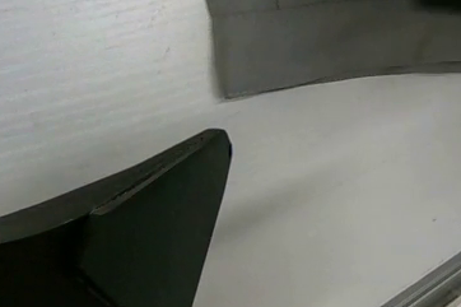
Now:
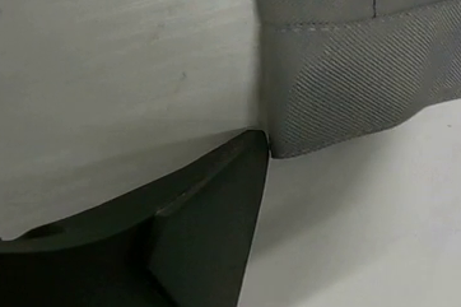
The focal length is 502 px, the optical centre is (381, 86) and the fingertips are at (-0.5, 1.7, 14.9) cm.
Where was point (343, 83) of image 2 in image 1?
[266, 53]
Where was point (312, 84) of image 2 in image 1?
[245, 52]
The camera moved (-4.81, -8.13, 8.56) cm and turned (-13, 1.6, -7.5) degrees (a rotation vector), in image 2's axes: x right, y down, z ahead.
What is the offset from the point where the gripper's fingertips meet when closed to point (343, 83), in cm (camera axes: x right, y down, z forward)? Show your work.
In image 1: (266, 53)
Lens distortion: small
With the camera's turn undone = (266, 53) rotated by (13, -1.6, 7.5) degrees = (259, -82)
Shift in y = -82 - 83 = -165 px
Pixels from centre = -82 - 86 = -168 px
Depth = (focal length × move down - pixels from centre × move ahead) / shift = (502 × (-8.13) - (-168) × 8.56) / (-165) = (-4081.26 - (-1438.08)) / (-165) = -2643.18 / (-165) = 16.0 cm
Right of the camera = (x - centre x) × depth / focal length = (343 - 381) × 16.0 / 502 = -1.2 cm
Down from the camera = (y - centre y) × depth / focal length = (83 - 86) × 16.0 / 502 = -0.1 cm
From the fingertips = (right, down, depth) - fingertips = (-1.2, -0.1, 16.0) - (-0.5, 1.7, 14.9) = (-0.7, -1.8, 1.1) cm
Between the fingers? no
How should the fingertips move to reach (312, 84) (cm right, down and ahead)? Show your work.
In image 1: (245, 52)
Lens distortion: small
With the camera's turn undone = (245, 52) rotated by (13, -1.6, 7.5) degrees = (237, -87)
Shift in y = -87 - 84 = -171 px
Pixels from centre = -87 - 86 = -173 px
Depth = (focal length × move down - pixels from centre × move ahead) / shift = (502 × (-8.13) - (-173) × 8.56) / (-171) = (-4081.26 - (-1480.88)) / (-171) = -2600.38 / (-171) = 15.2 cm
Right of the camera = (x - centre x) × depth / focal length = (312 - 381) × 15.2 / 502 = -2.1 cm
Down from the camera = (y - centre y) × depth / focal length = (84 - 86) × 15.2 / 502 = -0.1 cm
From the fingertips = (right, down, depth) - fingertips = (-2.1, -0.1, 15.2) - (-0.5, 1.7, 14.9) = (-1.6, -1.8, 0.3) cm
Between the fingers? maybe
